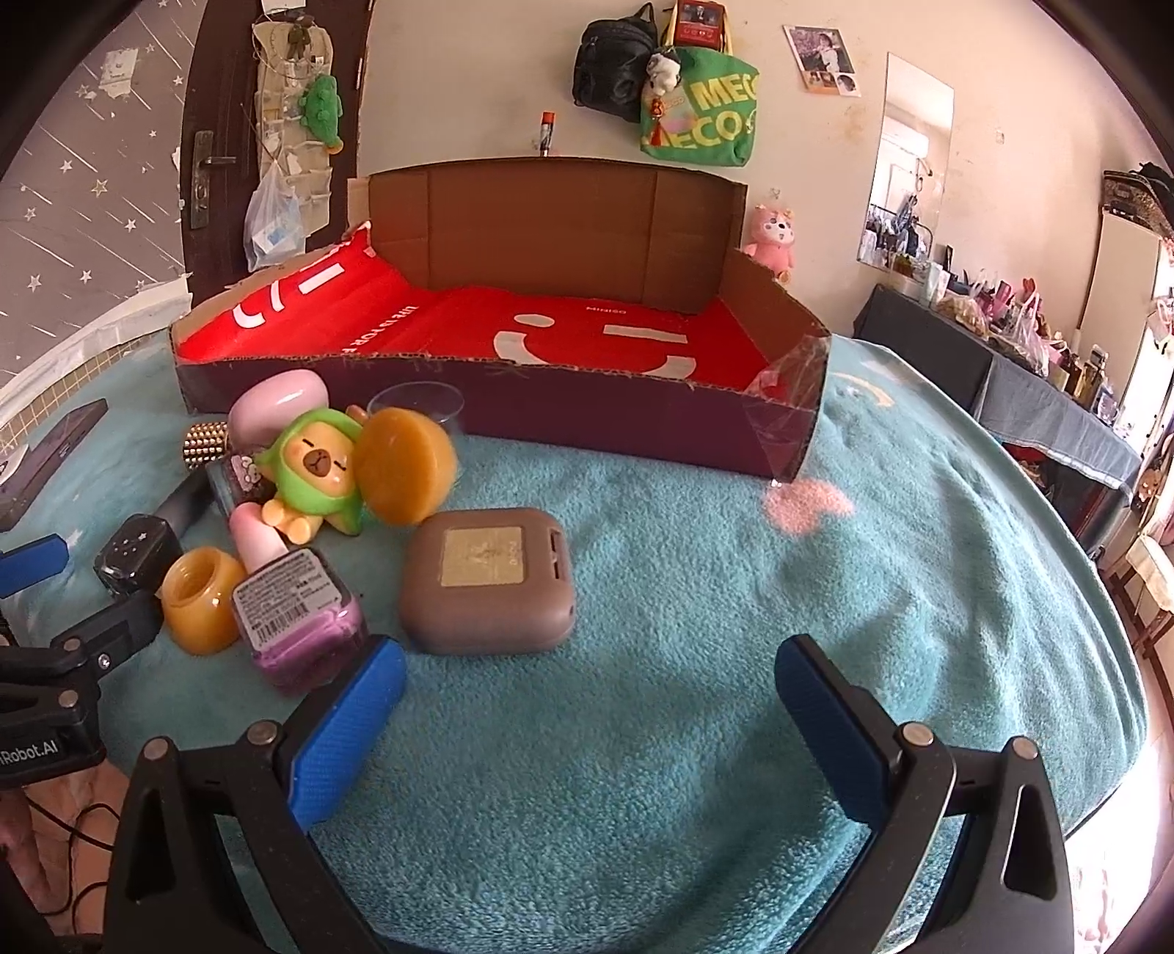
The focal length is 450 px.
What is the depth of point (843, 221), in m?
1.079
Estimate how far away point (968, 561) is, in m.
0.162
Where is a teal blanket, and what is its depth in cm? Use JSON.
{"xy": [625, 789], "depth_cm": 9.0}
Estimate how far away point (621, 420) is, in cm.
18.1
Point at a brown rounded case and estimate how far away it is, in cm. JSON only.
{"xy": [486, 577], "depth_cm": 11.6}
